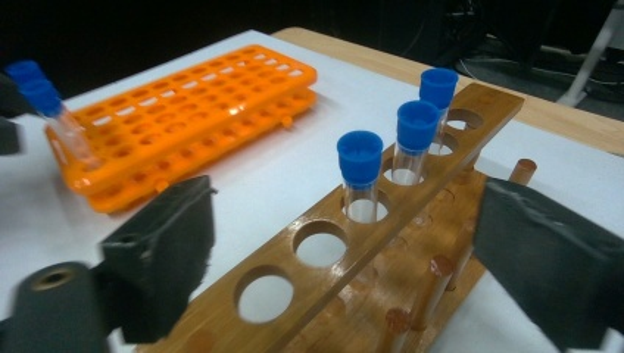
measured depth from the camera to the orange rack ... 0.278 m
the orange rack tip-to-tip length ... 0.237 m
